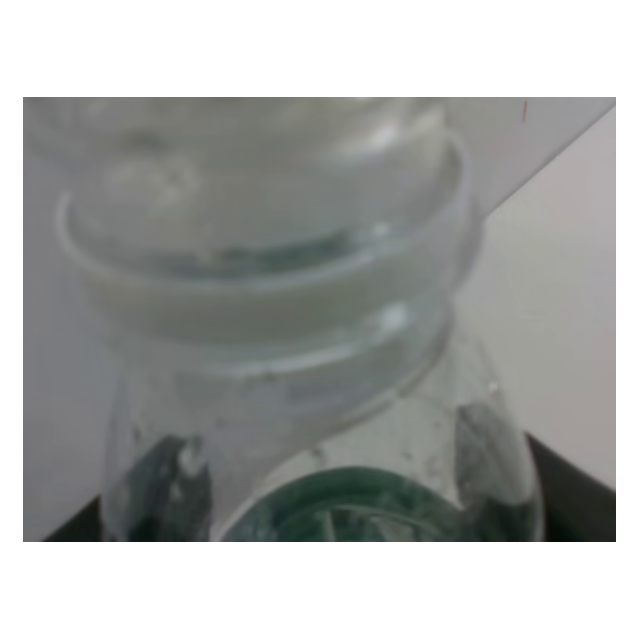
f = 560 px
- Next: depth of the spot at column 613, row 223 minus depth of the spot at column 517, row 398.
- 0.082 m
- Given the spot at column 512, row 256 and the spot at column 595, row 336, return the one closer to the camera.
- the spot at column 595, row 336
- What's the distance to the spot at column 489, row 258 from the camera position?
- 0.278 m
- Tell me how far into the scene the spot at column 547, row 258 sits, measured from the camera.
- 0.270 m
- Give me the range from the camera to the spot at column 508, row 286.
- 0.257 m
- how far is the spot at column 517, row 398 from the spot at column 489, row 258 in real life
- 0.097 m
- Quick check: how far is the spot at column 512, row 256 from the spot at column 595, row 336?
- 0.069 m
